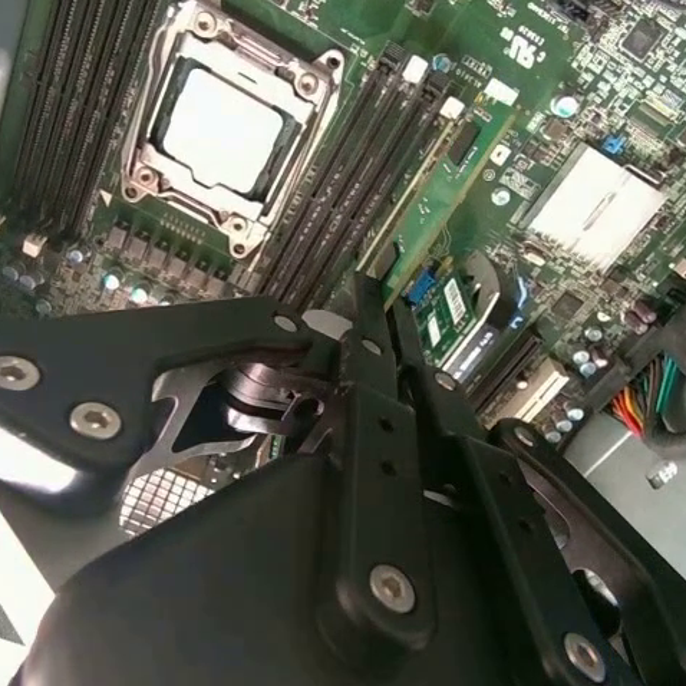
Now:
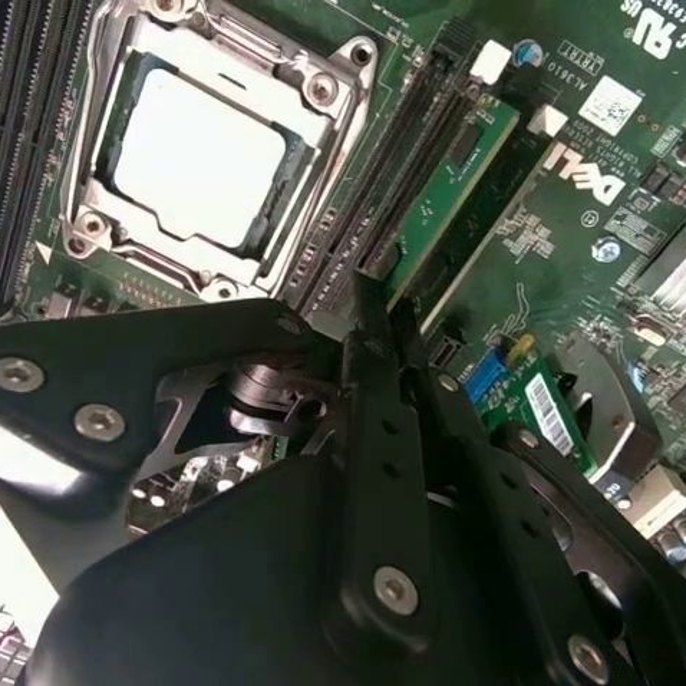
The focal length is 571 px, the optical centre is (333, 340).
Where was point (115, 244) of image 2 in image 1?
[160, 191]
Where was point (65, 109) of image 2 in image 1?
[129, 95]
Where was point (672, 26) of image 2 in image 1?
[533, 47]
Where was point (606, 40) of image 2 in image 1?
[492, 55]
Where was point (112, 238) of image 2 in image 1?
[158, 187]
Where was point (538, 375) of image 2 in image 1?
[452, 279]
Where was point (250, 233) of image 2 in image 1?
[257, 183]
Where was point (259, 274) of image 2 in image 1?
[262, 214]
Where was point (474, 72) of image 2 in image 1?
[405, 75]
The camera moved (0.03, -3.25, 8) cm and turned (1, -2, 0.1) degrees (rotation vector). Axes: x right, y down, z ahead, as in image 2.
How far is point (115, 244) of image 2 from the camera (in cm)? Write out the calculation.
Match in image 1: (160, 191)
Lens distortion: small
Corrected for the turn = (160, 191) rotated by (-1, 2, -0.1) degrees = (182, 203)
Parallax in x = 182 - 115 = 67 px
Pixels from centre = 182 - 333 = -151 px
Depth = (focal length × move right - pixels from centre × move ahead) / parallax = (571 × 0.03 - (-151) × 8) / 67 = (17.13 - (-1208)) / 67 = 1225.13 / 67 = 18.3 cm
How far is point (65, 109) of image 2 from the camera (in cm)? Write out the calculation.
Match in image 1: (129, 95)
Lens distortion: small
Corrected for the turn = (129, 95) rotated by (-1, 2, -0.1) degrees = (152, 110)
Parallax in x = 152 - 65 = 87 px
Pixels from centre = 152 - 333 = -181 px
Depth = (focal length × move right - pixels from centre × move ahead) / parallax = (571 × 0.03 - (-181) × 8) / 87 = (17.13 - (-1448)) / 87 = 1465.13 / 87 = 16.8 cm
